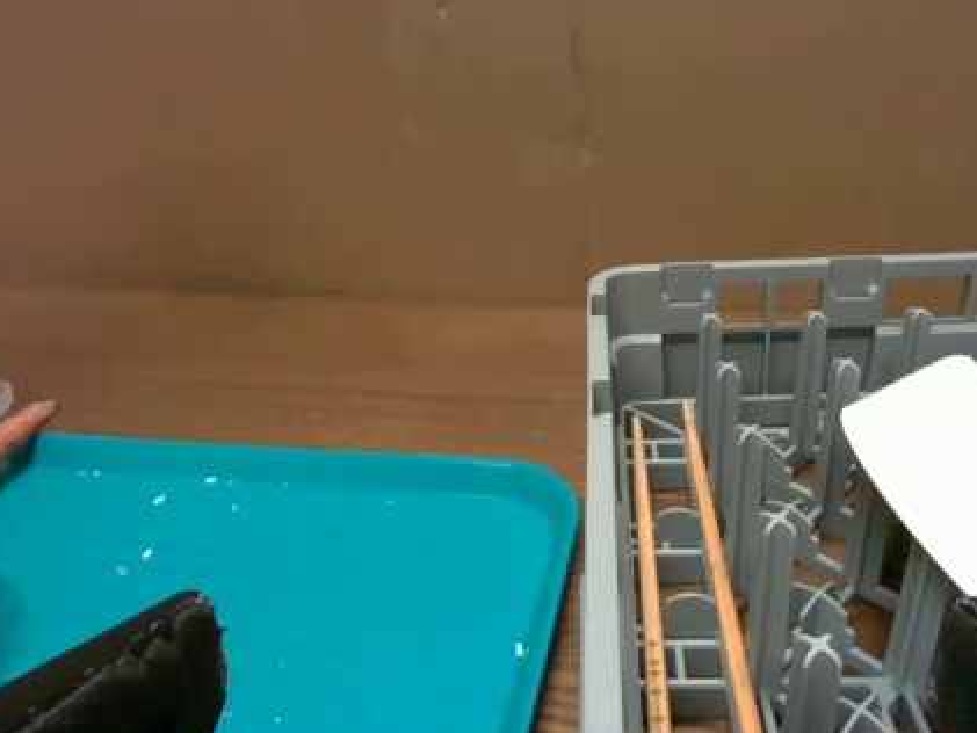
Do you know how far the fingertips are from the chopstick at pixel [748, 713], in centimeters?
The gap between the jaw tips and the chopstick at pixel [748, 713] is about 17.3 centimeters.

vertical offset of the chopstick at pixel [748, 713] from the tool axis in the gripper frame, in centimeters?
The TCP, moving up or down in gripper coordinates to center on the chopstick at pixel [748, 713], needs to go 13.1 centimeters down.

